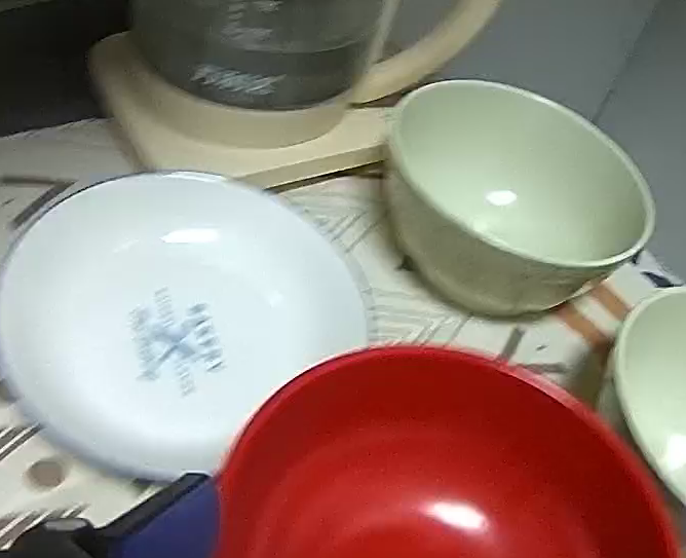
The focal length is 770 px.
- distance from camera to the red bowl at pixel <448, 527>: 29.7 centimetres
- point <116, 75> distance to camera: 44.7 centimetres
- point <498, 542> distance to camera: 29.4 centimetres
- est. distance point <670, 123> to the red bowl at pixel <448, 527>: 88.9 centimetres
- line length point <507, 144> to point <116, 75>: 24.5 centimetres
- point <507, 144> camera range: 45.2 centimetres
